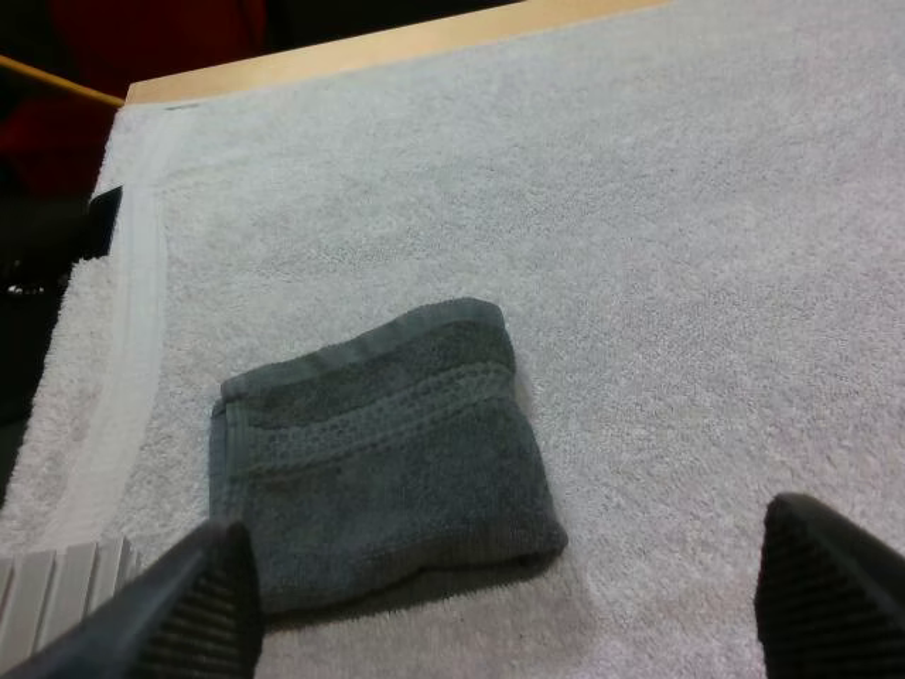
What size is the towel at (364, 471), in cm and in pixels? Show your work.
Physical size ≈ 13.9 cm
Edges: (213, 515), (527, 425)
Size in pixels = sqrt((527 - 213)^2 + (515 - 425)^2) = 327 px
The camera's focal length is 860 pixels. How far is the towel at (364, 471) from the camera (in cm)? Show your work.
Depth = focal length * physical size / size in pixels = 860 * 13.9 / 327 = 36.6 cm
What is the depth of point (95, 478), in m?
0.408
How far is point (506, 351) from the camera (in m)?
0.395
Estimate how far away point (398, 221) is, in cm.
50.1
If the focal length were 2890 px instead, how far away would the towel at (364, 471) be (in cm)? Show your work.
Depth = focal length * physical size / size in pixels = 2890 * 13.9 / 327 = 122.8 cm
